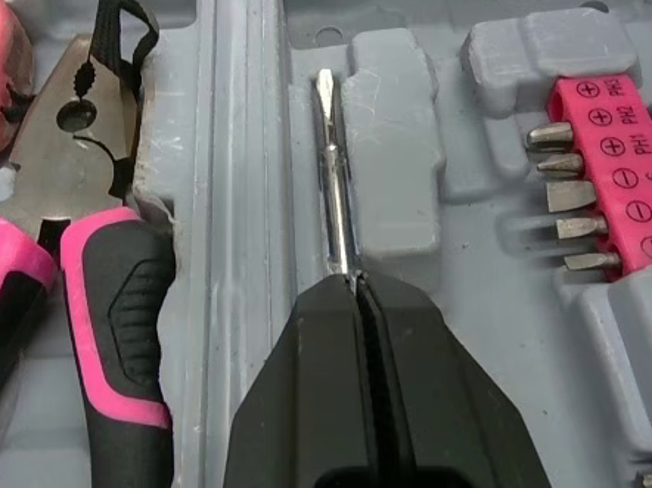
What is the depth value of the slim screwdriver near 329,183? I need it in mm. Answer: roughly 124mm
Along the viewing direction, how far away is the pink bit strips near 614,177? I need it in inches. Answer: roughly 5in
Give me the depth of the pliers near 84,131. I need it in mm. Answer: roughly 132mm
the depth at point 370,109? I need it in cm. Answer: roughly 13cm
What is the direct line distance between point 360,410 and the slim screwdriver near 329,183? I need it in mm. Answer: roughly 68mm
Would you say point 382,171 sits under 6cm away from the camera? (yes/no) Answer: no
